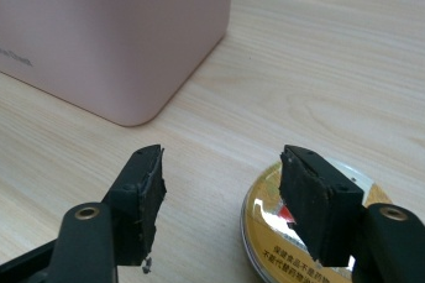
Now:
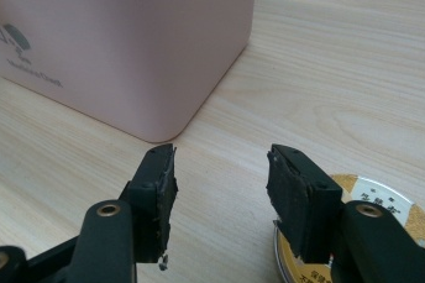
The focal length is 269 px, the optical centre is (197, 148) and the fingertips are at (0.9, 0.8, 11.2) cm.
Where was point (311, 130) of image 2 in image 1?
[284, 117]
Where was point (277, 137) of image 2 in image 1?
[250, 124]
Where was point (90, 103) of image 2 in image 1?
[61, 83]
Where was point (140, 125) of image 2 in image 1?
[113, 109]
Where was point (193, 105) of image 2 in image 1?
[167, 90]
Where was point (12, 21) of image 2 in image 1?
out of view
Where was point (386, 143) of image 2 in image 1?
[353, 131]
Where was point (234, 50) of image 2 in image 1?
[211, 40]
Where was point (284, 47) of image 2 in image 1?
[261, 39]
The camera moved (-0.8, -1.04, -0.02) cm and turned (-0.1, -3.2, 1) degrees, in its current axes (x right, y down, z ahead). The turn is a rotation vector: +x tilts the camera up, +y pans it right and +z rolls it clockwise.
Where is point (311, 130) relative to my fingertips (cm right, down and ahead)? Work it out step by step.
Match in image 1: (284, 117)
Lens distortion: small
Corrected for the turn = (284, 117) rotated by (0.1, 3.2, -1) degrees = (300, 114)
Parallax in y = 114 - 130 = -16 px
Pixels from centre = 114 - 148 = -34 px
Depth = (focal length * move down - pixels from centre * move ahead) / parallax = (269 * (-1.04) - (-34) * (-0.02)) / (-16) = (-279.76 - 0.68) / (-16) = -280.44 / (-16) = 17.5 cm
Right of the camera = (x - centre x) * depth / focal length = (311 - 197) * 17.5 / 269 = 7.4 cm
Down from the camera = (y - centre y) * depth / focal length = (130 - 148) * 17.5 / 269 = -1.2 cm
From the fingertips = (right, down, depth) - fingertips = (7.4, -1.2, 17.5) - (0.9, 0.8, 11.2) = (6.5, -2.0, 6.3) cm
Between the fingers? no
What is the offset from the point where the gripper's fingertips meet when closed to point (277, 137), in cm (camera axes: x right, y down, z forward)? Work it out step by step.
Match in image 1: (250, 124)
Lens distortion: small
Corrected for the turn = (250, 124) rotated by (0.1, 3.2, -1) degrees = (265, 122)
Parallax in y = 122 - 137 = -15 px
Pixels from centre = 122 - 148 = -26 px
Depth = (focal length * move down - pixels from centre * move ahead) / parallax = (269 * (-1.04) - (-26) * (-0.02)) / (-15) = (-279.76 - 0.52) / (-15) = -280.28 / (-15) = 18.7 cm
Right of the camera = (x - centre x) * depth / focal length = (277 - 197) * 18.7 / 269 = 5.6 cm
Down from the camera = (y - centre y) * depth / focal length = (137 - 148) * 18.7 / 269 = -0.8 cm
From the fingertips = (right, down, depth) - fingertips = (5.6, -0.8, 18.7) - (0.9, 0.8, 11.2) = (4.7, -1.6, 7.5) cm
Between the fingers? no
